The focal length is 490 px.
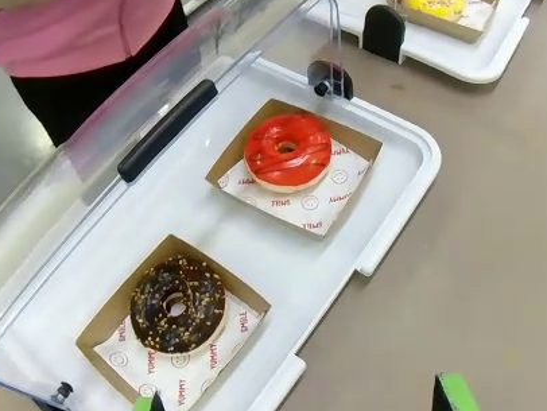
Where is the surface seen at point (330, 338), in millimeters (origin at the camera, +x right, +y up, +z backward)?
(53, -123, -436)

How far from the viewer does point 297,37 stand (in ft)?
1.620

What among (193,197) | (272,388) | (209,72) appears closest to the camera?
(209,72)

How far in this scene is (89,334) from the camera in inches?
17.16

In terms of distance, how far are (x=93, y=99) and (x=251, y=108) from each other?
0.367m

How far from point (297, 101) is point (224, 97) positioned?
0.092 meters

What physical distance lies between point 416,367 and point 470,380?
0.175 feet

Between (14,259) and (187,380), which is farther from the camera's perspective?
(187,380)

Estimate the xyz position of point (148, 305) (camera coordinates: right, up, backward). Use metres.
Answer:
(-0.116, -0.091, -0.434)

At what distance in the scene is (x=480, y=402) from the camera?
0.389 metres

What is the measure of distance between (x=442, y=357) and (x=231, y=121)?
1.159 feet

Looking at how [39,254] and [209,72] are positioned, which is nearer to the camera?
[39,254]

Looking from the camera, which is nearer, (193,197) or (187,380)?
(187,380)

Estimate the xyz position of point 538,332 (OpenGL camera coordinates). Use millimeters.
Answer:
(258, -119, -414)

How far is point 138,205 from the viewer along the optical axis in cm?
52.6

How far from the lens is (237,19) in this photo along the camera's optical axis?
1.298ft

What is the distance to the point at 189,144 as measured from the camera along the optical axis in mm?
563

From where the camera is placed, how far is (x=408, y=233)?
0.483m

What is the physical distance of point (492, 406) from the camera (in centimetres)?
38.5

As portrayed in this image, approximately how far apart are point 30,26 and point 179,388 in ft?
1.784

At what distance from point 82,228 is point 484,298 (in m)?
0.366

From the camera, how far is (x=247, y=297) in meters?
0.443

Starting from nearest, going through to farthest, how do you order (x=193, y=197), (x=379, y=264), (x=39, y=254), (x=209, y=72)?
(x=39, y=254), (x=209, y=72), (x=379, y=264), (x=193, y=197)
